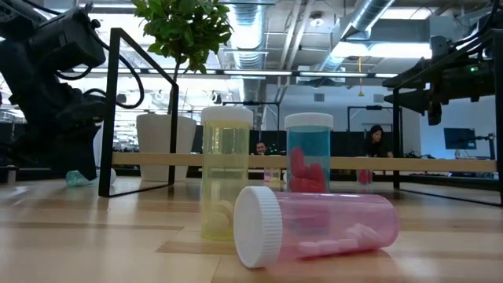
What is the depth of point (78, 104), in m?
0.32
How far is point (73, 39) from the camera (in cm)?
32.7
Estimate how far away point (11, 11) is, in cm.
32.8
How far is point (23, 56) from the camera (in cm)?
33.9
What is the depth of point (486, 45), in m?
0.43
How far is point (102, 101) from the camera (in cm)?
34.4
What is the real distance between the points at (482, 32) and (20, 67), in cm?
70.7
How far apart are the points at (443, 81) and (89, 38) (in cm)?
56.0
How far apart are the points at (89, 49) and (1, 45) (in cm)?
11.0
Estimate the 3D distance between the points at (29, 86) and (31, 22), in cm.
8.4
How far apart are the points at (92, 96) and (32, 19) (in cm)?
11.8
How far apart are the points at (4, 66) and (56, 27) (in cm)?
8.9
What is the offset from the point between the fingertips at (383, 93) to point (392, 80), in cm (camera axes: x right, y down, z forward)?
0.1, -1.8, -3.2
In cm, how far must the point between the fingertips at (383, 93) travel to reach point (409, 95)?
5.2
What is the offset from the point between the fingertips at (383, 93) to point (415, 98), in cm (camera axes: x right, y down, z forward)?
5.8, 1.3, -1.0
